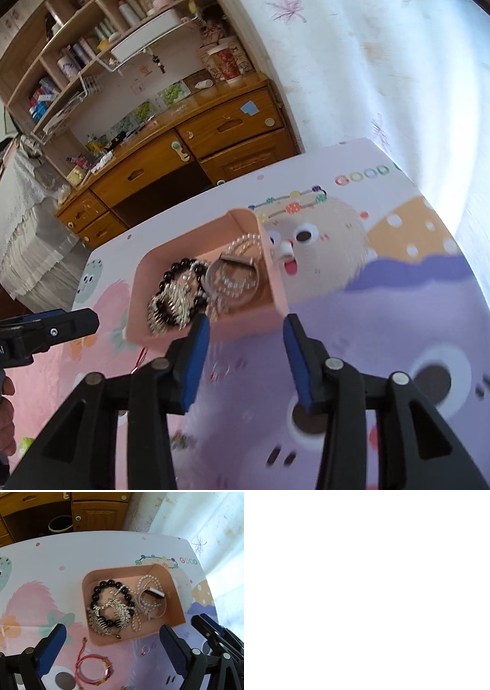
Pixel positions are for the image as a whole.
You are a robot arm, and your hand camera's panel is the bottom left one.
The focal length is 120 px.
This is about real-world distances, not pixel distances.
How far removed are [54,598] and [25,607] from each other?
71 millimetres

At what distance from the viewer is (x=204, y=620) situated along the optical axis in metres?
0.145

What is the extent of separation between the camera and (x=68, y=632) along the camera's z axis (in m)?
0.201

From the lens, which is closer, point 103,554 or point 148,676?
point 148,676

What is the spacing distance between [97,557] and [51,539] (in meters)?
0.142

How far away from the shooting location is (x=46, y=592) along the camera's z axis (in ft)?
0.710

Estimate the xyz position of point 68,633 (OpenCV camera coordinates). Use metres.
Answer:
(-0.096, 0.078, 0.201)

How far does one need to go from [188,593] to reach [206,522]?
24.9 cm

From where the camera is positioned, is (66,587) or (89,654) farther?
(66,587)

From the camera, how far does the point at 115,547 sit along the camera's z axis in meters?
0.293

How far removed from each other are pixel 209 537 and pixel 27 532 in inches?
48.87

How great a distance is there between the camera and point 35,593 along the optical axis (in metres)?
0.210

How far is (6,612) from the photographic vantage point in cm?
17.6

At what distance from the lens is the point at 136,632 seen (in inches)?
8.99

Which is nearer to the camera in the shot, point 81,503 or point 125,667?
point 125,667

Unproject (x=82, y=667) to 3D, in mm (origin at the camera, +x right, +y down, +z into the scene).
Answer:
(-68, 139, 183)

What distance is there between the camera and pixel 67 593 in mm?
227
